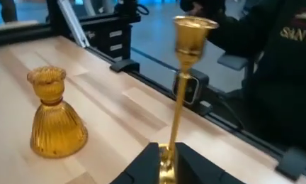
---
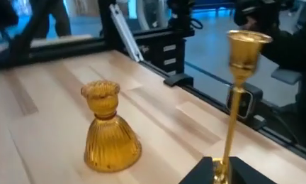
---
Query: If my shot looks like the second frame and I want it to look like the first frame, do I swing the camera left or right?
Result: Right
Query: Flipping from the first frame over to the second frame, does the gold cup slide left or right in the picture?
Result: Right
